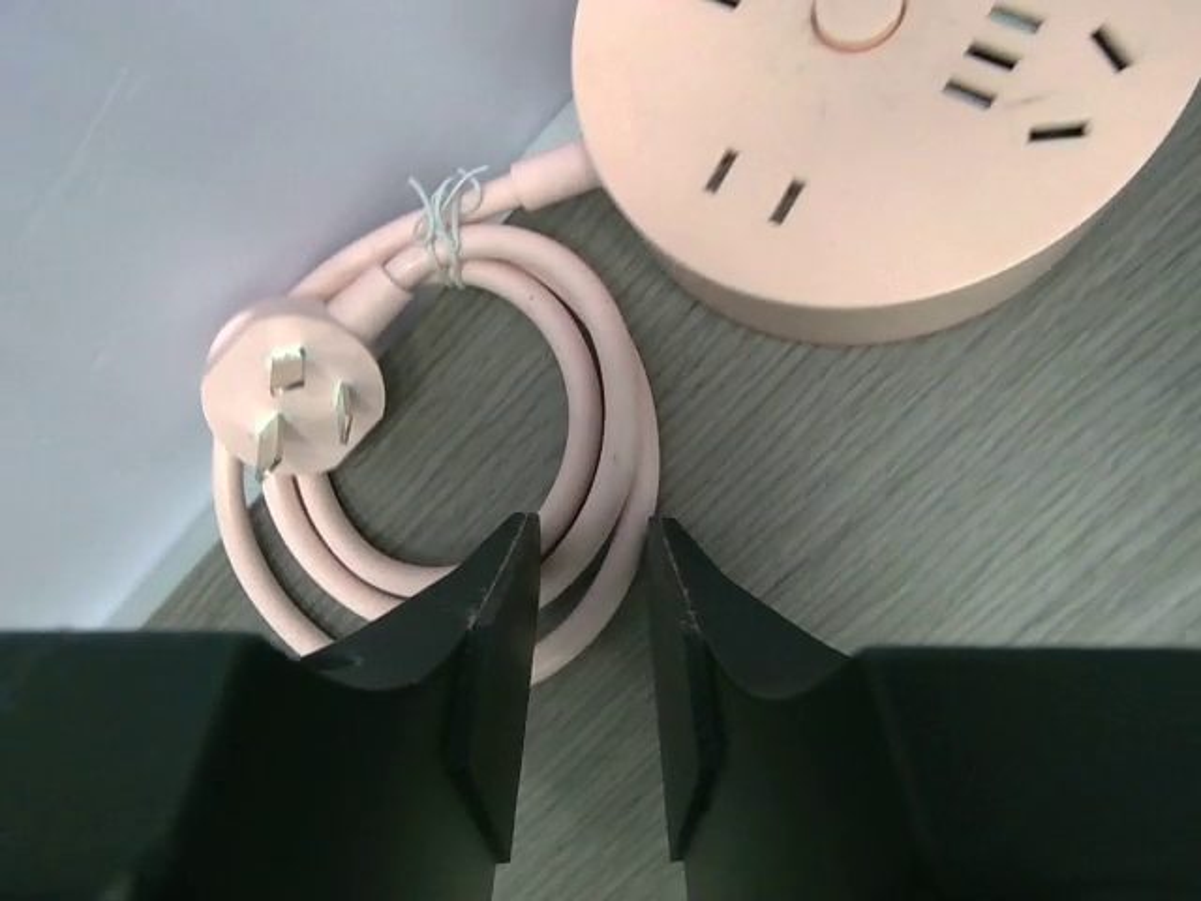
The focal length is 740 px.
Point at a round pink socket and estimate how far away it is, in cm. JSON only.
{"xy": [864, 151], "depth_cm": 11.7}
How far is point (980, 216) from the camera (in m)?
0.111
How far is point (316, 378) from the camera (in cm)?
15.0
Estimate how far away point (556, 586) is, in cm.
15.2
